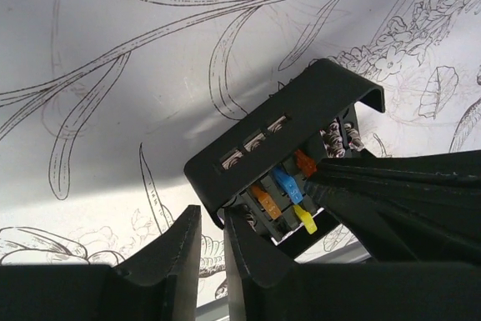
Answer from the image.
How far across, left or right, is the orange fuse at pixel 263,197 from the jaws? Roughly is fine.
It's 3 centimetres to the right.
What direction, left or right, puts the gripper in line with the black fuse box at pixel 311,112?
I'm going with right.
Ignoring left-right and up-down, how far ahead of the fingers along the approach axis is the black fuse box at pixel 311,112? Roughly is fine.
2 centimetres forward.
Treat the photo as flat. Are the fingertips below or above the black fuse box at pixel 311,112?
In the photo, the fingertips are below the black fuse box at pixel 311,112.
